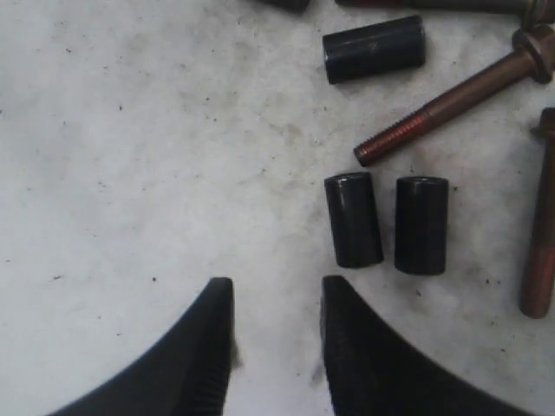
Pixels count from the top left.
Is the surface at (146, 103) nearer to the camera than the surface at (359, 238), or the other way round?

the surface at (359, 238)

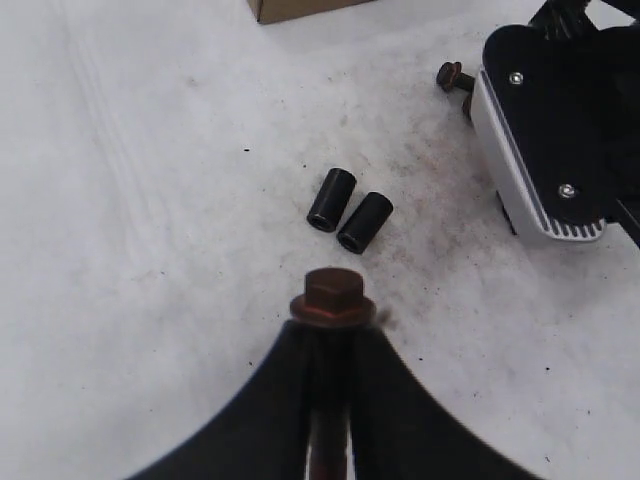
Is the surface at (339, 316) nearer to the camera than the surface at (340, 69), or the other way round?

the surface at (339, 316)

